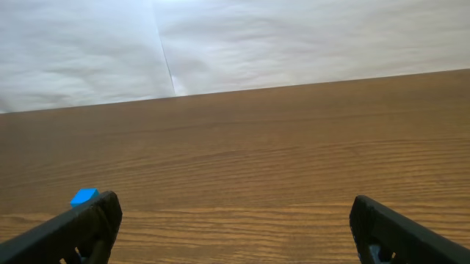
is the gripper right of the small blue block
yes
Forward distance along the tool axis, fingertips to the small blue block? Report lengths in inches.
Close to 7.1 inches.
